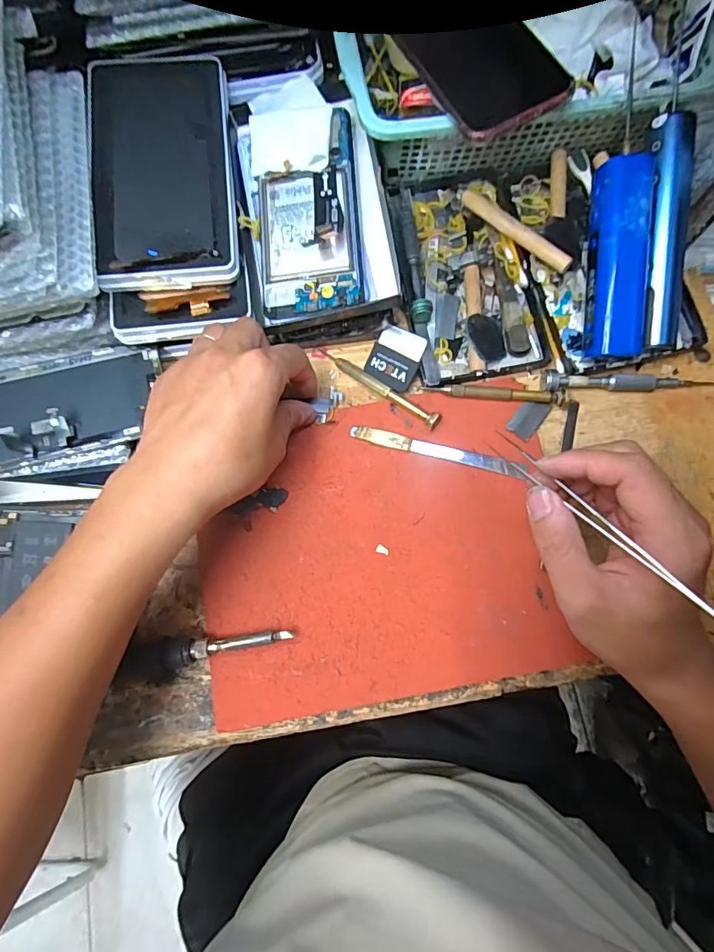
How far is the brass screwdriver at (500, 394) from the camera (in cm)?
34.7
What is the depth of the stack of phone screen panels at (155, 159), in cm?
34.1
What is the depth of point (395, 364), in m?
0.350
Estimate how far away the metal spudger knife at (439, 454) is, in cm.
34.0
